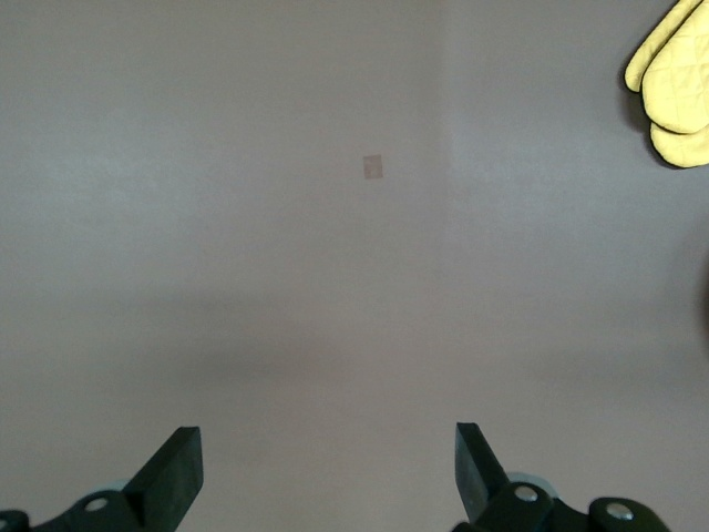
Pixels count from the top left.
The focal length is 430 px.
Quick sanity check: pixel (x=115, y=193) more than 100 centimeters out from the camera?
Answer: no
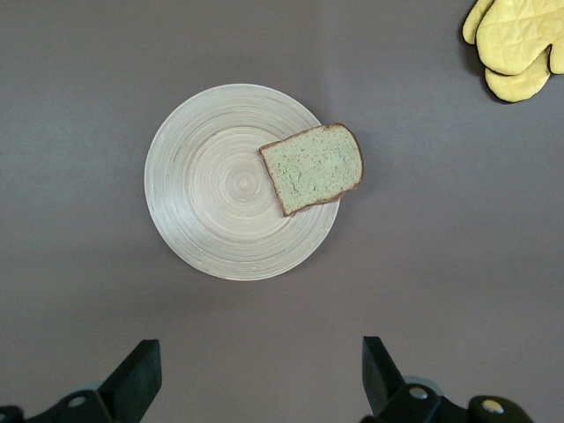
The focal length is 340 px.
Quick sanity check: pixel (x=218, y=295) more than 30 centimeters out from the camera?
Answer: yes
